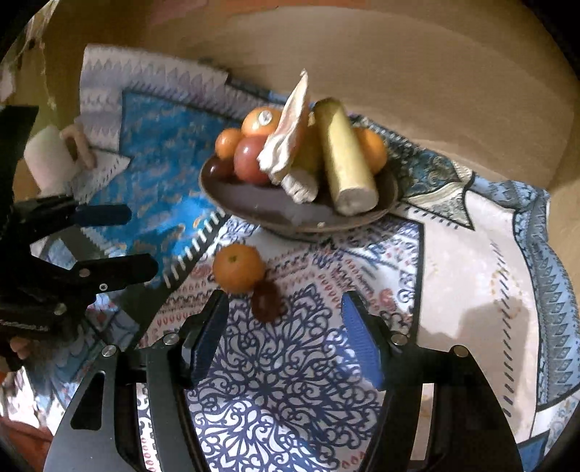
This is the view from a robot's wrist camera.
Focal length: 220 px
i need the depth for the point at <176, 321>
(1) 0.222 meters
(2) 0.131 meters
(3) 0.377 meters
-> 2
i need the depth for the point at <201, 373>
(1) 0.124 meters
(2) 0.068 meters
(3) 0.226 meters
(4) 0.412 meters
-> 2
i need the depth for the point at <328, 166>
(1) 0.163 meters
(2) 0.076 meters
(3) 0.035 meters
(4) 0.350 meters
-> 1
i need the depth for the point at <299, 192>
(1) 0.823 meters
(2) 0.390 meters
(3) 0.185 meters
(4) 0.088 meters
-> 3
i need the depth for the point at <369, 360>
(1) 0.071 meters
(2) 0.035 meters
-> 1
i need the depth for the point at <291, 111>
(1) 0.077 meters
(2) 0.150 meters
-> 2
